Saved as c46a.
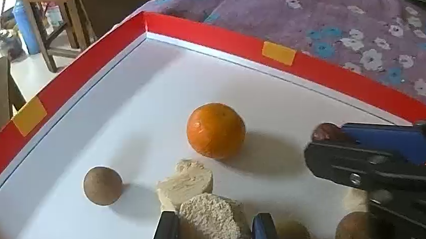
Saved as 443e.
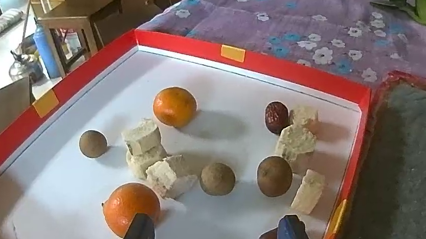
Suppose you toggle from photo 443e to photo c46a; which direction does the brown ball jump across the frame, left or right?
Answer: left
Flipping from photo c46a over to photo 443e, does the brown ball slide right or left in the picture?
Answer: right
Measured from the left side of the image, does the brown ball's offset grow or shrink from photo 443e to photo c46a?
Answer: shrink
